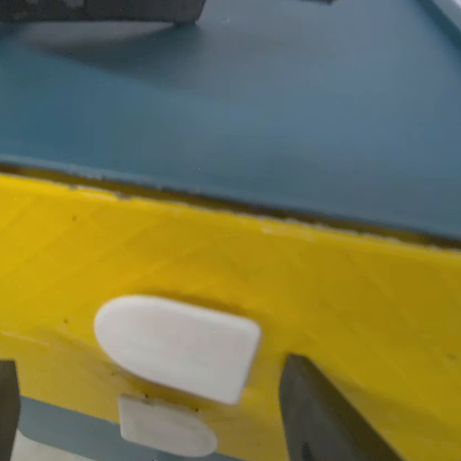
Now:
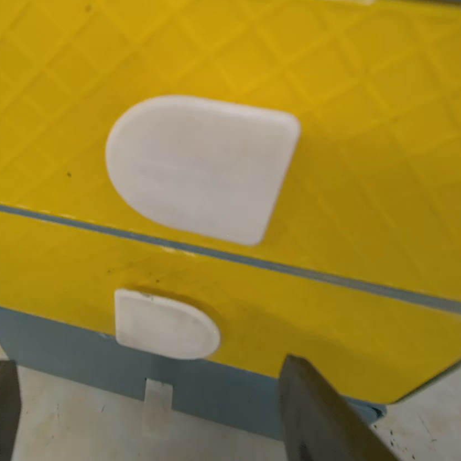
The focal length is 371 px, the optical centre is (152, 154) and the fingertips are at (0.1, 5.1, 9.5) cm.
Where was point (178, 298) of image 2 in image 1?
[176, 404]
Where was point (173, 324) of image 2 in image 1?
[173, 427]
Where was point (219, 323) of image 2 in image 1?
[215, 429]
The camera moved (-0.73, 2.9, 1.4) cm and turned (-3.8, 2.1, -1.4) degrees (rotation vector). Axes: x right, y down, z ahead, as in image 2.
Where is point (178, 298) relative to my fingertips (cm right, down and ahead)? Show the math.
Same point in image 1: (176, 404)
Lens distortion: small, but non-square pixels can throw off triangulation
Estimated depth: about 12.9 cm
Right of the camera: about 0.9 cm
Down from the camera: about 4.7 cm
From the fingertips = (right, down, depth) - fingertips = (0.9, 4.7, 12.9) - (0.1, 5.1, 9.5) = (0.8, -0.4, 3.4) cm
Between the fingers? no
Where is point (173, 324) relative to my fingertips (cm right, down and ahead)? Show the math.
Same point in image 1: (173, 427)
Lens distortion: small, but non-square pixels can throw off triangulation
Estimated depth: about 12.8 cm
Right of the camera: about 0.7 cm
Down from the camera: about 5.5 cm
From the fingertips = (right, down, depth) - fingertips = (0.7, 5.5, 12.8) - (0.1, 5.1, 9.5) = (0.6, 0.4, 3.3) cm
Between the fingers? no
